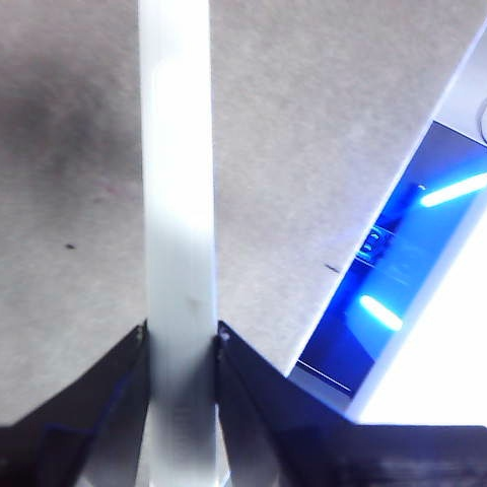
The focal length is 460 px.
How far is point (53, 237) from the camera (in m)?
0.289
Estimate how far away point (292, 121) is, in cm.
27.3
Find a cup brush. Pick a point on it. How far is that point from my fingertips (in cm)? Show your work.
Where the fingertips would meet: pixel (185, 354), depth ≈ 12.3 cm
Cup brush: pixel (176, 203), depth ≈ 11.4 cm
Forward = object depth - fingertip depth = 11.4 - 12.3 = -0.9 cm
Right of the fingertips ≈ -0.3 cm
Down from the fingertips ≈ -4.0 cm
Total distance = √(forward² + right² + down²) = √((-0.9)² + (-0.3)² + (-4.0)²) = 4.1 cm
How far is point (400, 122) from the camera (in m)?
0.267
